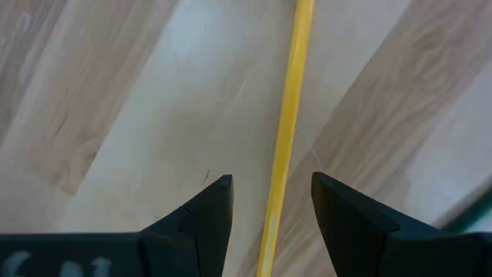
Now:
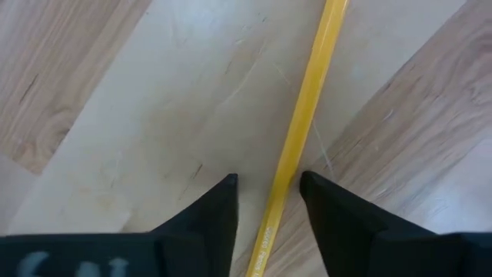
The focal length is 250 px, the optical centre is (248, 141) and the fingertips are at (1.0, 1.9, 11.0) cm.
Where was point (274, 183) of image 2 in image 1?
[272, 179]
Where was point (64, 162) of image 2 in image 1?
[93, 181]
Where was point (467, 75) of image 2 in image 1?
[415, 70]
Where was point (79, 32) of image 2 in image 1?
[102, 74]
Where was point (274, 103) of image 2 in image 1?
[263, 111]
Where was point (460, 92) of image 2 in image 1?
[413, 84]
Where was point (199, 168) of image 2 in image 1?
[207, 174]
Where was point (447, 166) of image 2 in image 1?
[416, 145]
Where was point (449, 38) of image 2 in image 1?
[395, 43]
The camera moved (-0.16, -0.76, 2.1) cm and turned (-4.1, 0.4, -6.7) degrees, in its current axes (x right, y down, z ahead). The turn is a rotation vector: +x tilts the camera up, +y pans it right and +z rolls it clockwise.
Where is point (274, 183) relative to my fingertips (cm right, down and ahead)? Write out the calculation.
Same point in image 1: (272, 179)
Lens distortion: small
Without the rotation = (272, 179) rotated by (4.1, -0.4, 6.7) degrees = (267, 163)
Shift in y = 163 − 183 = -20 px
Pixels from centre = 163 − 141 = 22 px
Depth = (focal length × move down − pixels from centre × move ahead) ÷ shift = (250 × (-0.76) − 22 × 2.1) ÷ (-20) = (-190 − 46.2) ÷ (-20) = -236.2 ÷ (-20) = 11.8 cm
Right of the camera = (x − centre x) × depth ÷ focal length = (274 − 248) × 11.8 ÷ 250 = 1.2 cm
Down from the camera = (y − centre y) × depth ÷ focal length = (183 − 141) × 11.8 ÷ 250 = 2.0 cm
Offset = (right, down, depth) − fingertips = (1.2, 2.0, 11.8) − (1.0, 1.9, 11.0) = (0.2, 0.1, 0.8) cm
Between the fingers? maybe
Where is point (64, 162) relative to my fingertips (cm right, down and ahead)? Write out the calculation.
Same point in image 1: (93, 181)
Lens distortion: small
Without the rotation = (93, 181) rotated by (4.1, -0.4, 6.7) degrees = (89, 145)
Shift in x = 89 − 64 = 25 px
Pixels from centre = 89 − 248 = -159 px
Depth = (focal length × move right − pixels from centre × move ahead) ÷ shift = (250 × (-0.16) − (-159) × 2.1) ÷ 25 = (-40 − (-333.9)) ÷ 25 = 293.9 ÷ 25 = 11.8 cm
Right of the camera = (x − centre x) × depth ÷ focal length = (64 − 248) × 11.8 ÷ 250 = -8.7 cm
Down from the camera = (y − centre y) × depth ÷ focal length = (162 − 141) × 11.8 ÷ 250 = 1.0 cm
Offset = (right, down, depth) − fingertips = (-8.7, 1.0, 11.8) − (1.0, 1.9, 11.0) = (-9.7, -0.9, 0.8) cm
Between the fingers? no
